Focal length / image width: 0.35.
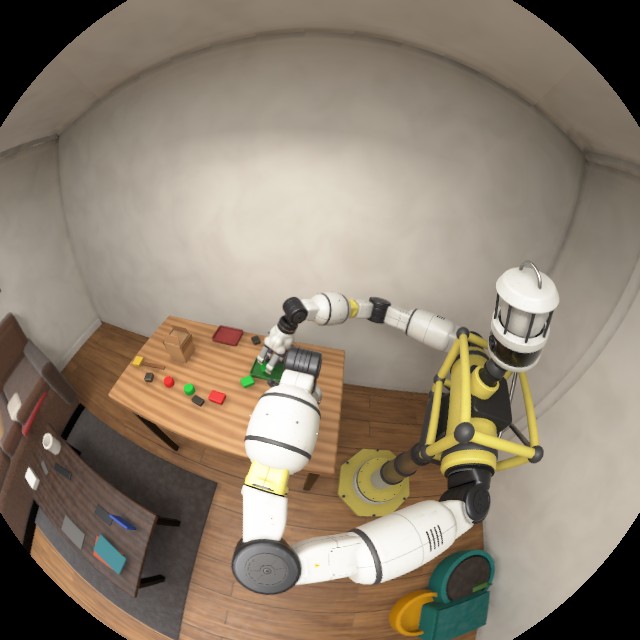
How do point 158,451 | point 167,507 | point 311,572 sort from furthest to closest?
point 158,451
point 167,507
point 311,572

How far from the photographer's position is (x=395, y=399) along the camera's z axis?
6.653ft

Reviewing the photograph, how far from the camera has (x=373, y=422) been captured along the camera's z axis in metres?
1.817

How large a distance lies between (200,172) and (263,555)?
1.701 meters

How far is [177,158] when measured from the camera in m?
0.996

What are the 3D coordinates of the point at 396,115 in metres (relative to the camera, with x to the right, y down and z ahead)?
(0.398, -1.063, 0.777)

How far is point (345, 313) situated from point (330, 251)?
1.765 ft

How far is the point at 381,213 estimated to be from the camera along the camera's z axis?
114.7 cm

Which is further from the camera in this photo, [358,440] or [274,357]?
[358,440]

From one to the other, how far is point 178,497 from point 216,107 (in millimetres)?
2571

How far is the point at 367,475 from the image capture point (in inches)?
51.29

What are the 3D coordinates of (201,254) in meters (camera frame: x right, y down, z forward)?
(-0.867, -0.479, 1.442)

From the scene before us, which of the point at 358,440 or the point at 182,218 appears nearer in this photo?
the point at 182,218

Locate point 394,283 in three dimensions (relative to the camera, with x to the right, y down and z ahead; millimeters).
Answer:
(490, -240, 1411)

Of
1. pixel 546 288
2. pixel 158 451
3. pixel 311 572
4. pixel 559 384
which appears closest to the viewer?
pixel 311 572

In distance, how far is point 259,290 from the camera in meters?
1.582

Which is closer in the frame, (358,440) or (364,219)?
(364,219)

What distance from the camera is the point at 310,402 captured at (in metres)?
0.439

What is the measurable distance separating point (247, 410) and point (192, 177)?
4.676ft

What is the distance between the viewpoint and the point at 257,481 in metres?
0.319

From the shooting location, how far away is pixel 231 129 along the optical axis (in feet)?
2.941

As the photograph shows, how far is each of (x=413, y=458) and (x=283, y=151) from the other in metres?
1.723

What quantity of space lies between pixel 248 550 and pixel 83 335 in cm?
349.3
